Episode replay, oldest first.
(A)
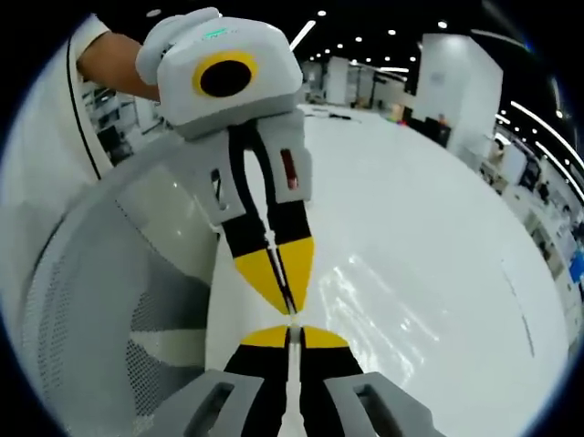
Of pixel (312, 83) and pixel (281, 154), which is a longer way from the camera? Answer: pixel (312, 83)
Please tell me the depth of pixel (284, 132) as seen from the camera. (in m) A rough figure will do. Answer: 0.10 m
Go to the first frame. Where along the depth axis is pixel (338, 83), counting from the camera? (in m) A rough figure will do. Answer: 3.57 m
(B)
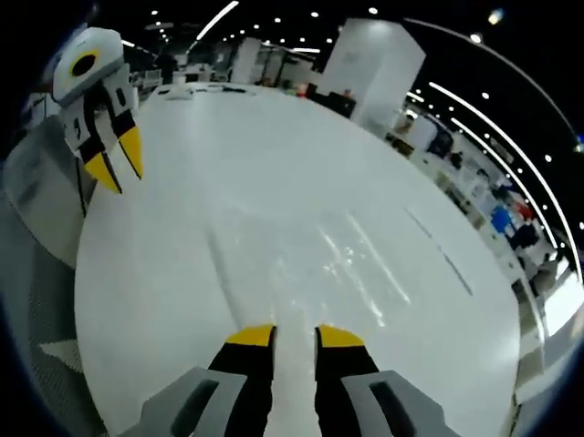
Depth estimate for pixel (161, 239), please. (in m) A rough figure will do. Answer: 0.17 m
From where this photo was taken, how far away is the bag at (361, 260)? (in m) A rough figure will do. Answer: 0.24 m
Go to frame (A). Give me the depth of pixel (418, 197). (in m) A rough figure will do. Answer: 0.38 m
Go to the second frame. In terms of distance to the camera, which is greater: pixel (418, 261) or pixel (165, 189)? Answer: pixel (418, 261)
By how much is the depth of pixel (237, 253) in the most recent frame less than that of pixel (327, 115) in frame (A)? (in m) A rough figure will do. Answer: 0.78 m
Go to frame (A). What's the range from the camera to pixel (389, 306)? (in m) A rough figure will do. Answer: 0.20 m
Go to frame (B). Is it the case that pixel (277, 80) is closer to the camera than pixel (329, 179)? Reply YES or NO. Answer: NO
